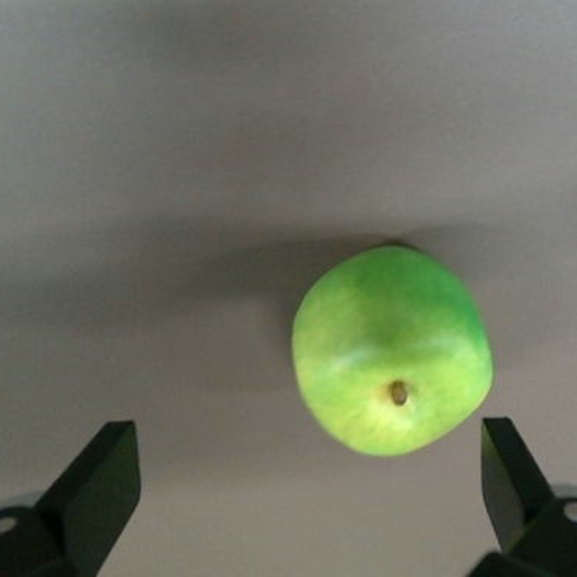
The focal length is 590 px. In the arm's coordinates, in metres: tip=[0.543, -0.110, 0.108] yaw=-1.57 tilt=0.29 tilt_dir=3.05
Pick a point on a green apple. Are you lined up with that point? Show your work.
Green apple: pixel (390, 344)
Going straight down, the gripper lands at: (324, 294)
Gap right in the image ≈ 0.026 m
Gap up in the image ≈ -0.009 m
Image right, in the arm's axes = (cos(yaw), sin(yaw)) = (cos(-1.57), sin(-1.57)) = (0.001, -1.000)
Image up, in the arm's axes = (-sin(yaw), cos(yaw)) = (1.000, 0.001)
Move = gap right · image right + gap up · image up = 0.026 · (0.001, -1.000) + (-0.009) · (1.000, 0.001) = (-0.009, -0.026) m
Goal = tip + move = (0.543, -0.110) + (-0.009, -0.026) = (0.534, -0.136) m
Length of the move = √((-0.009)² + (-0.026)²) = 0.028 m
Lined up (within 0.02 m)? 0.028 ≥ 0.02, so no
